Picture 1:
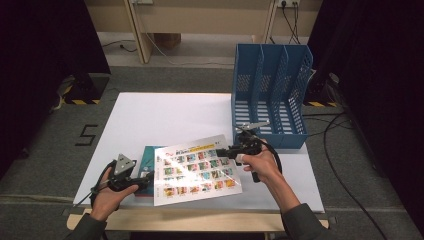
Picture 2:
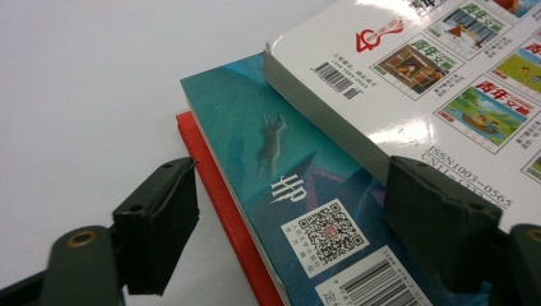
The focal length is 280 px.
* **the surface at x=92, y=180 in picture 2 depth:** 169 millimeters
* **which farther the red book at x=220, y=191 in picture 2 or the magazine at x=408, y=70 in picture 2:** the red book
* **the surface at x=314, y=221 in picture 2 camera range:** 103 millimeters
